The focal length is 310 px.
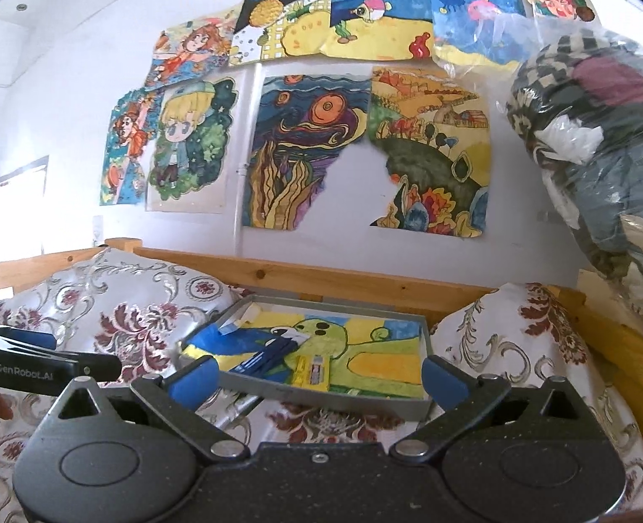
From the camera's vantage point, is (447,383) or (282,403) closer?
(447,383)

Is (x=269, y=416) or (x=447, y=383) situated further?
(x=269, y=416)

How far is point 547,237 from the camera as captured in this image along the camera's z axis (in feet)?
1.82

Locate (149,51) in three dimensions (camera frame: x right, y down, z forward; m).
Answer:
(-0.561, -0.703, 0.747)

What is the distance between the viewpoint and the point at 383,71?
603 millimetres

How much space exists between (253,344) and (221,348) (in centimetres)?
5.6

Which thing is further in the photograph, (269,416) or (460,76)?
(460,76)

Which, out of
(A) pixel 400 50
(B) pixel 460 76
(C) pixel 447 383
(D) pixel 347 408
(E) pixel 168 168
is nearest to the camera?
(C) pixel 447 383

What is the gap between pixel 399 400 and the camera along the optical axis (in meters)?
0.34

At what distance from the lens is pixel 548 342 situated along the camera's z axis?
0.31 metres

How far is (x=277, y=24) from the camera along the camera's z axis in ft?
2.06

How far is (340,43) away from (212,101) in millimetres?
351

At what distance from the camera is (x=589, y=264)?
51.8 centimetres

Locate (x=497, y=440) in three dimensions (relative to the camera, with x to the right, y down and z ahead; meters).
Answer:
(0.038, 0.037, 0.051)

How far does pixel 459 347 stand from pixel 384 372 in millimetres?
119

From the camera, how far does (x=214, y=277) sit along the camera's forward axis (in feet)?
2.18

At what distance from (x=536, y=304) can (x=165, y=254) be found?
0.76 m

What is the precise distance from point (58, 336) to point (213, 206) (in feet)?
1.53

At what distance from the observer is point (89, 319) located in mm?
413

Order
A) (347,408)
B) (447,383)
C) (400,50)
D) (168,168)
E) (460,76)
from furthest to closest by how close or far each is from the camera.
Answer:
(168,168) > (400,50) > (460,76) > (347,408) > (447,383)

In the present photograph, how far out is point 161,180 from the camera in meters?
0.76

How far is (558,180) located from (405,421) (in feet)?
1.41

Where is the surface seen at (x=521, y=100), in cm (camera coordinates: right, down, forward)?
(29.6, -24.5, 35.2)
